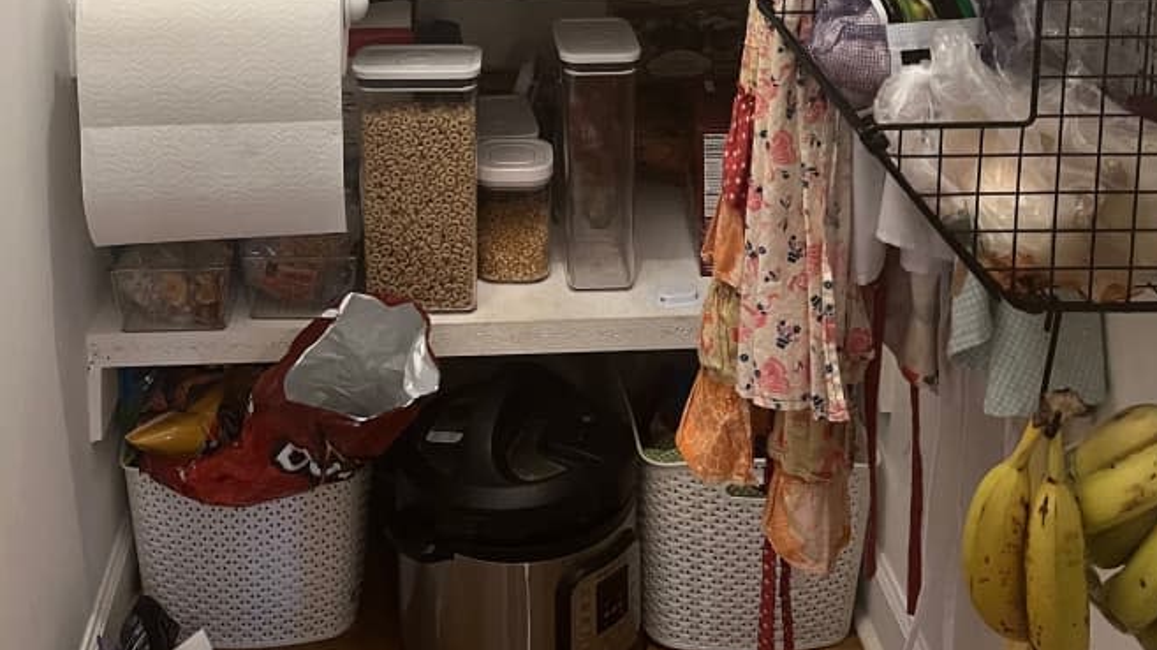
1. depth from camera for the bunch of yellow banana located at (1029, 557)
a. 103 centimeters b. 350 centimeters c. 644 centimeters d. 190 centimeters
d.
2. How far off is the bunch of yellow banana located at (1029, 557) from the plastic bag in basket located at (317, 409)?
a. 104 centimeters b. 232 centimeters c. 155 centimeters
a.
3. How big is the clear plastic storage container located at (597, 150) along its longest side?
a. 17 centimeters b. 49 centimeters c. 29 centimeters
c.
